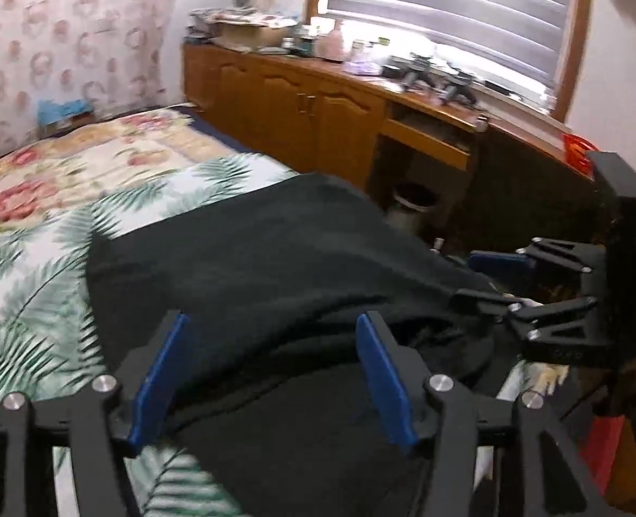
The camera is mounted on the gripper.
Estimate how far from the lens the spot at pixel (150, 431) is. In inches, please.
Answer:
2.7 inches
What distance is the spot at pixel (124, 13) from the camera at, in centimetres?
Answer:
129.8 centimetres
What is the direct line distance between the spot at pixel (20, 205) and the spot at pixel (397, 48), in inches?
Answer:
69.2 inches
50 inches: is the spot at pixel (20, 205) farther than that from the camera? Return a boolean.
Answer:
false
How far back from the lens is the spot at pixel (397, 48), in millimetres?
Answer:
1411 millimetres
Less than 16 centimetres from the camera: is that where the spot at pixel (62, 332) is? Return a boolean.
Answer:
false
